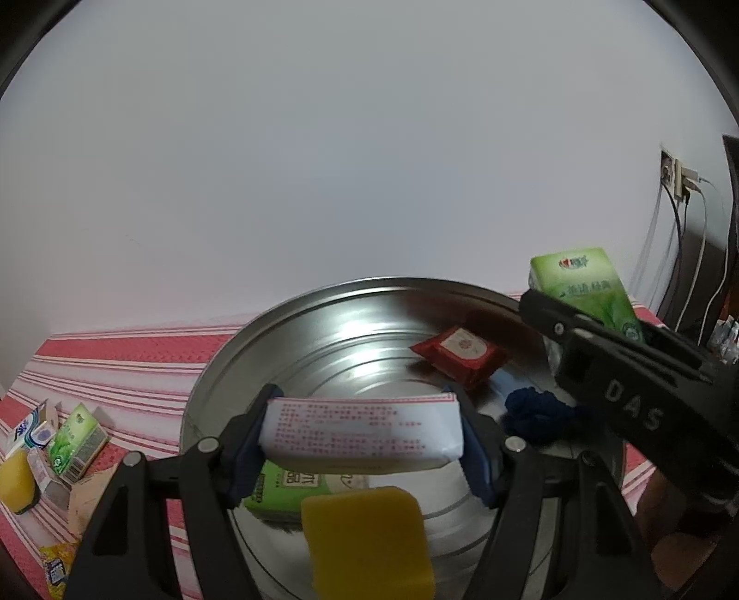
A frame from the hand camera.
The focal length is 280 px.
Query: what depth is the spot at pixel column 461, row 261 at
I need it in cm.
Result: 32.0
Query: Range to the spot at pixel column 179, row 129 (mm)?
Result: 206
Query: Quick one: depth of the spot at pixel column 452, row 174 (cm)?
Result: 25.8
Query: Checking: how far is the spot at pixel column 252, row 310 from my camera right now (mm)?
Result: 339
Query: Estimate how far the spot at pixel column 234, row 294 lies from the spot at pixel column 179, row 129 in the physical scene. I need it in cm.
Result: 21.3
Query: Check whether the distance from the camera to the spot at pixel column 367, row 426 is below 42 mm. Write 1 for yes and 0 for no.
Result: 0
